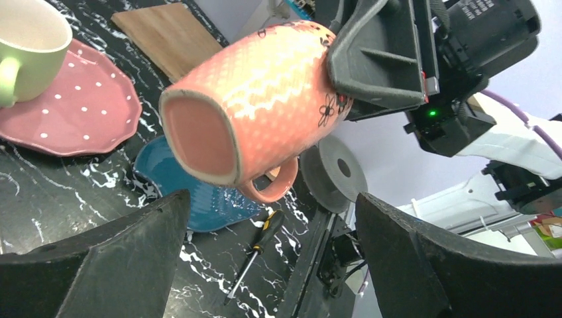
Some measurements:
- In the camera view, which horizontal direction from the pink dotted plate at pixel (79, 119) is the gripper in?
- Right
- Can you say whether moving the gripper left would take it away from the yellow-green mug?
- Nope
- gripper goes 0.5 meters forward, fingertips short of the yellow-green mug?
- Nope
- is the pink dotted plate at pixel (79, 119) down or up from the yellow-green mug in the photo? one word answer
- Down
